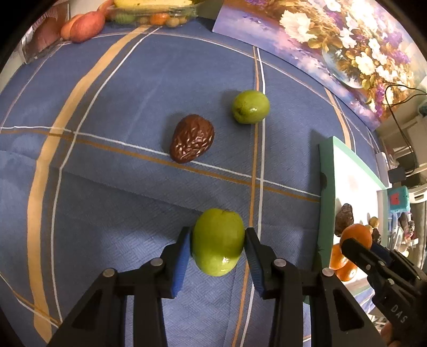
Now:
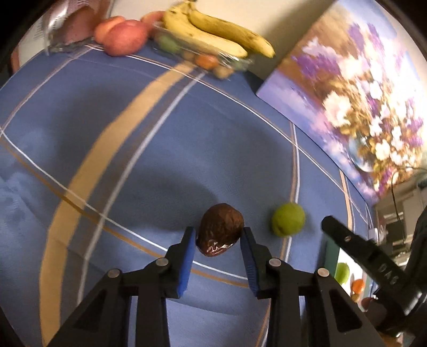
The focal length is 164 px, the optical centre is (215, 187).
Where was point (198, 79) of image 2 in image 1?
[153, 32]
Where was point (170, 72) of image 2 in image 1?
[128, 35]
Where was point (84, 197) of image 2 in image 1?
[63, 126]
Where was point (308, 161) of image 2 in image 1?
[276, 71]
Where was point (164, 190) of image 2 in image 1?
[123, 101]
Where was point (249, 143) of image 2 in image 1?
[203, 60]
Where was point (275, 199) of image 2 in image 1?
[237, 95]
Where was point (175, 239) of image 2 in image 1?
[132, 133]
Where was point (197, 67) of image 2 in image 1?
[152, 26]
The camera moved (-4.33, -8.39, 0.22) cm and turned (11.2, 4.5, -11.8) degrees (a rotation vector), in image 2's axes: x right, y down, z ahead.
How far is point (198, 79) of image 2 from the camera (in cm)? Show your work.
Same point in image 1: (153, 32)
Lens distortion: too large to triangulate
Depth by eye ≈ 21.2 cm
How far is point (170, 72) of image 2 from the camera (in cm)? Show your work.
Same point in image 1: (128, 35)
Lens distortion: too large to triangulate
Depth by eye ≈ 19.6 cm
